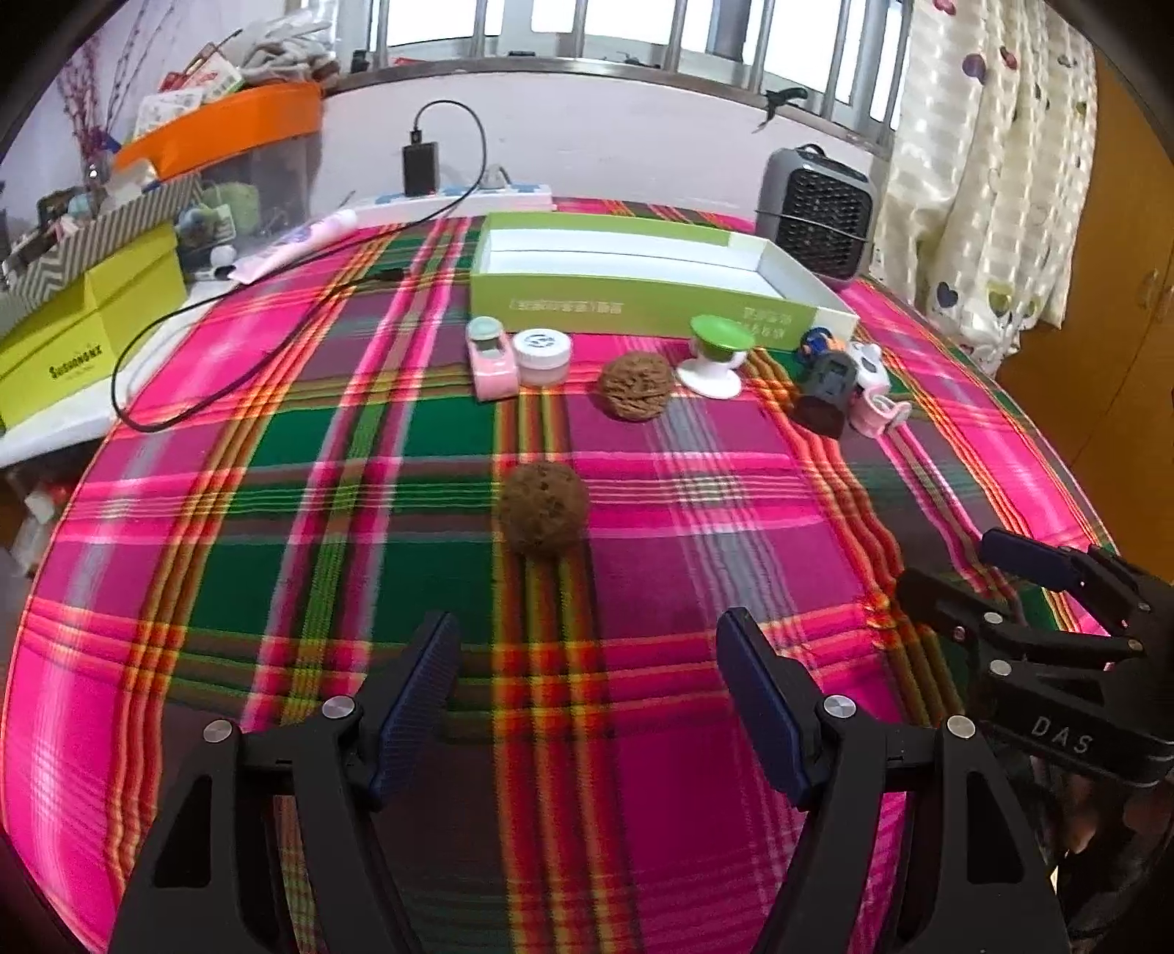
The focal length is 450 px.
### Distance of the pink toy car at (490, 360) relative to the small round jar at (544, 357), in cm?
I get 2.4 centimeters.

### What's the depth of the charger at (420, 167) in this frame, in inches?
Depth: 14.9 inches.

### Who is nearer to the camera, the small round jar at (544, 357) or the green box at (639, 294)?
The small round jar, by the look of it.

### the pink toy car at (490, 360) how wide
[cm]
roughly 1.9 centimeters

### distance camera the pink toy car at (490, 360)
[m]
0.176 meters from the camera.

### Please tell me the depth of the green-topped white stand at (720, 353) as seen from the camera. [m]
I'd say 0.194 meters.

